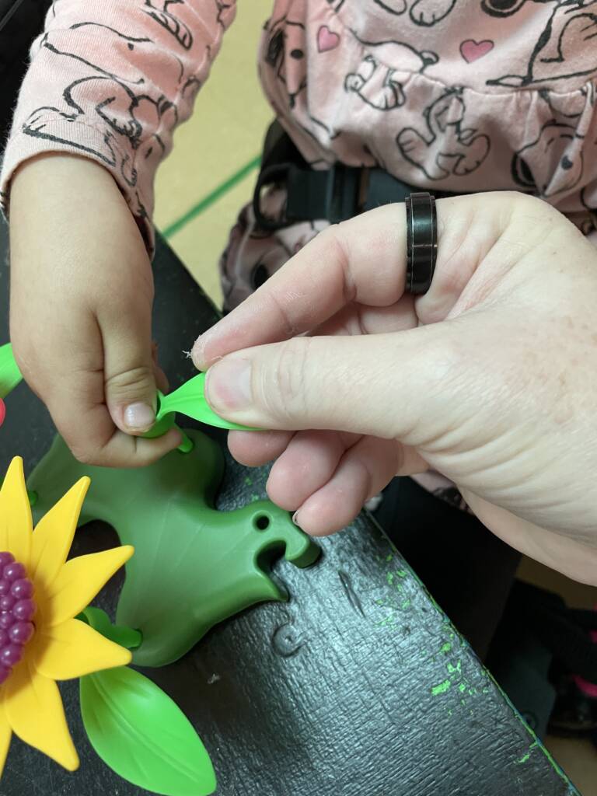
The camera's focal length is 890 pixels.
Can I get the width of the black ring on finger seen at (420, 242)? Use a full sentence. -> The black ring on finger seen at (420, 242) is roughly 0.3 in across.
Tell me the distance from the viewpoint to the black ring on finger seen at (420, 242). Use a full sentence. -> The distance between the lens and the black ring on finger seen at (420, 242) is 8.0 in.
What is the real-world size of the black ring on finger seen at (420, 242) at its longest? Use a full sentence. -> The object referred to as the black ring on finger seen at (420, 242) is roughly 0.9 in long.
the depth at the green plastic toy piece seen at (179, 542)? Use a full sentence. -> The green plastic toy piece seen at (179, 542) lies at roughly 8.4 in from the camera.
